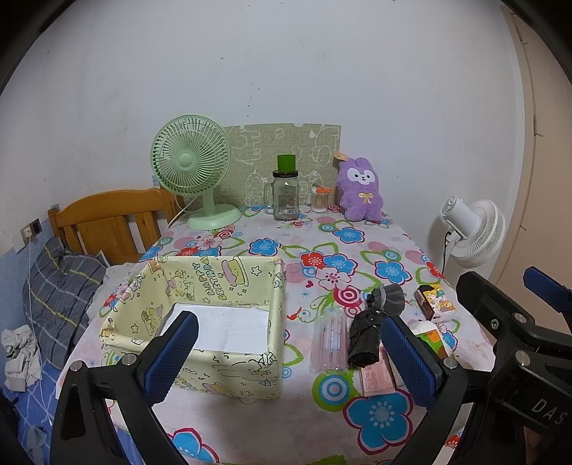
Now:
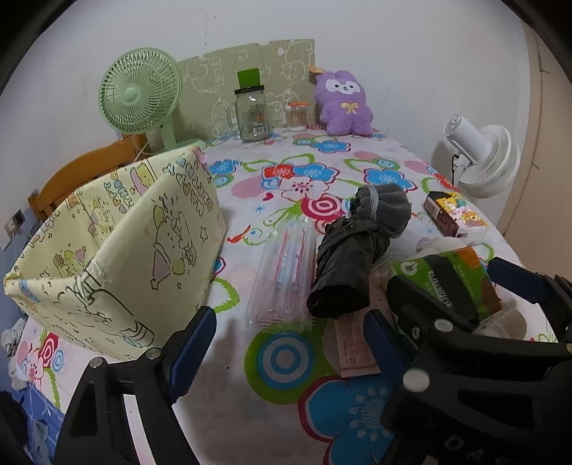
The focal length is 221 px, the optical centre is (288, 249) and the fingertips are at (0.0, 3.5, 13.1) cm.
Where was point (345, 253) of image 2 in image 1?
[369, 335]
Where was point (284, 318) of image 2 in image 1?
[332, 368]
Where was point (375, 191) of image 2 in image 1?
[384, 292]
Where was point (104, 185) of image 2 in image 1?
[193, 265]
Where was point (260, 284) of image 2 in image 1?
[318, 349]
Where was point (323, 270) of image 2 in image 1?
[356, 343]
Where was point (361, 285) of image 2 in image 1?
[376, 352]
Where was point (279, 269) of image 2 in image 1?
[330, 342]
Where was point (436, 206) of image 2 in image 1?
[422, 297]
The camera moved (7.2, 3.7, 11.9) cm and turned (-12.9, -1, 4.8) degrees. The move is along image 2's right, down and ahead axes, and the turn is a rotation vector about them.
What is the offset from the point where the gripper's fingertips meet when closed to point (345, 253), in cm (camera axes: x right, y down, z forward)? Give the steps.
Same point in image 1: (369, 335)
Lens distortion: too large to triangulate
Depth by eye ≈ 13.1 cm
Right of the camera = (x - centre x) × depth / focal length = (345 - 288) × 13.1 / 221 = 3.4 cm
Down from the camera = (y - centre y) × depth / focal length = (253 - 249) × 13.1 / 221 = 0.2 cm
Offset = (right, down, depth) - fingertips = (3.4, 0.2, 13.1) - (0.0, 3.5, 13.1) = (3.4, -3.3, 0.0) cm
Would closing now pinch that exact spot? no
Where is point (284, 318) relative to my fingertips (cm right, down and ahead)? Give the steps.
Same point in image 1: (332, 368)
Lens distortion: too large to triangulate
Depth by eye ≈ 14.1 cm
Right of the camera = (x - centre x) × depth / focal length = (284 - 288) × 14.1 / 221 = -0.3 cm
Down from the camera = (y - centre y) × depth / focal length = (318 - 249) × 14.1 / 221 = 4.4 cm
Offset = (right, down, depth) - fingertips = (-0.3, 4.4, 14.1) - (0.0, 3.5, 13.1) = (-0.3, 0.9, 1.0) cm
Would closing now pinch that exact spot? maybe
